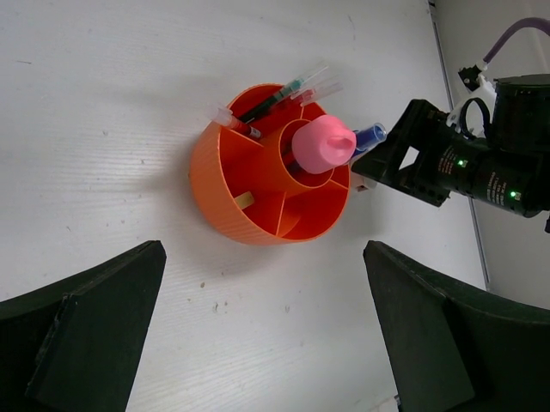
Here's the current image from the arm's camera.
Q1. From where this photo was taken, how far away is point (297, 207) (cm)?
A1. 37.7

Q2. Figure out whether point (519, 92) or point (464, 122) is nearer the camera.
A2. point (519, 92)

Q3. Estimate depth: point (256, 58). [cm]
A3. 42.0

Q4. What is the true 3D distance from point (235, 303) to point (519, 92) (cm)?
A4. 32.0

